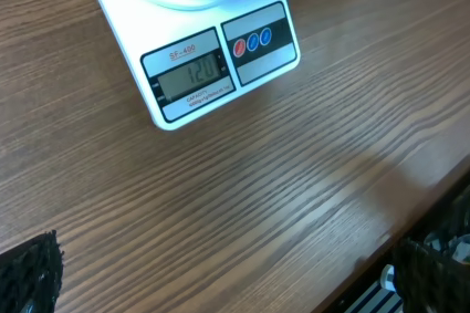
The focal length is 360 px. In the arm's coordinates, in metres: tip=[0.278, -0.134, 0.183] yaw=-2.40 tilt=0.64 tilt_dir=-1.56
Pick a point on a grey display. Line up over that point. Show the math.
Grey display: at (197, 73)
Where the gripper would land: (117, 173)
Offset right in the picture ~ 0.057 m
Offset up in the picture ~ 0.078 m
Picture right, in the arm's axes = (cos(yaw), sin(yaw)) = (cos(-2.40), sin(-2.40)) = (-0.737, -0.675)
Picture up, in the arm's axes = (-sin(yaw), cos(yaw)) = (0.675, -0.737)
Move = offset right * picture right + offset up * picture up = 0.057 * (-0.737, -0.675) + 0.078 * (0.675, -0.737) = (0.011, -0.096) m
Target = tip + move = (0.278, -0.134) + (0.011, -0.096) = (0.289, -0.230) m
Length of the move = sqrt(0.011**2 + (-0.096)**2) = 0.097 m
Lined up before moving (within 0.02 m)? 0.097 >= 0.02, so no
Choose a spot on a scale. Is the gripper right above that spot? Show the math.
Scale: at (207, 43)
Where the gripper would land: (117, 173)
Offset right in the picture ~ 0.063 m
Offset up in the picture ~ 0.102 m
Picture right, in the arm's axes = (cos(yaw), sin(yaw)) = (cos(-2.40), sin(-2.40)) = (-0.737, -0.675)
Picture up, in the arm's axes = (-sin(yaw), cos(yaw)) = (0.675, -0.737)
Move = offset right * picture right + offset up * picture up = 0.063 * (-0.737, -0.675) + 0.102 * (0.675, -0.737) = (0.022, -0.118) m
Target = tip + move = (0.278, -0.134) + (0.022, -0.118) = (0.300, -0.252) m
Length of the move = sqrt(0.022**2 + (-0.118)**2) = 0.120 m
Lined up (within 0.02 m)? 0.120 >= 0.02, so no
